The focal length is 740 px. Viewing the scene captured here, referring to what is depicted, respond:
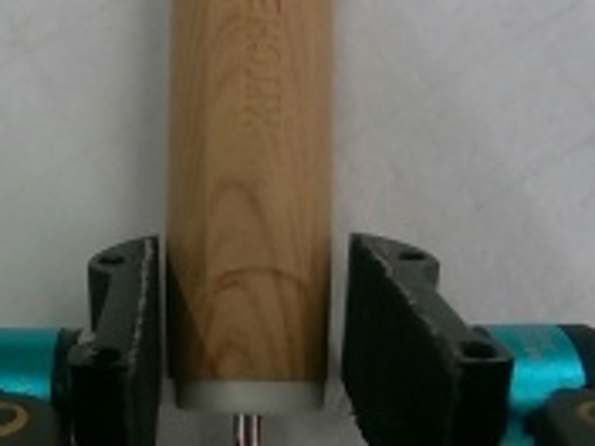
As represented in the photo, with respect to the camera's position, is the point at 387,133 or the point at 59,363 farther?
the point at 387,133

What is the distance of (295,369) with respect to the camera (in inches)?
3.41

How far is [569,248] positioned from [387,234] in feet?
0.089

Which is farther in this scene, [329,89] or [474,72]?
[474,72]

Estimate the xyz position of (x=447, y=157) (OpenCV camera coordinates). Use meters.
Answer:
(0.022, -0.010, 0.118)

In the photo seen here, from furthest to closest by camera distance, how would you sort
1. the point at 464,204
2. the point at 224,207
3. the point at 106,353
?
the point at 464,204 > the point at 224,207 > the point at 106,353

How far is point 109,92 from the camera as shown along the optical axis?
0.375 ft

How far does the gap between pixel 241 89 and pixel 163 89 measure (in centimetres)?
2.8

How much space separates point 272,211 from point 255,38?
0.86 inches

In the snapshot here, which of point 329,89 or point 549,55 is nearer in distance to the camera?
point 329,89

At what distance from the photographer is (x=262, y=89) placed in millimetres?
92

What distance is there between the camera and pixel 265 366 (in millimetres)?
86

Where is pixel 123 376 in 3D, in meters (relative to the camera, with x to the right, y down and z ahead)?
(-0.016, 0.014, 0.064)

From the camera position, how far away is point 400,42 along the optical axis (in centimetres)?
12.1

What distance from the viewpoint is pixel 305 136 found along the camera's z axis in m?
0.092

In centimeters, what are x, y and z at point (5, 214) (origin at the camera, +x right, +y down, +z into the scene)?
(-4.5, -0.1, 10.9)

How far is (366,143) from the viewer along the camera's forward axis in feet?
0.385

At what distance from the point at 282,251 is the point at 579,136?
57mm

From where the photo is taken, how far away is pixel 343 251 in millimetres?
114

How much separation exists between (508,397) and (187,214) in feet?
0.138

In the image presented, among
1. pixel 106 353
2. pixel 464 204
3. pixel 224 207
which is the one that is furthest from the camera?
pixel 464 204

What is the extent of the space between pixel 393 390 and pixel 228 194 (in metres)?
0.030

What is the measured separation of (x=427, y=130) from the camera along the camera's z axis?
11.9 centimetres
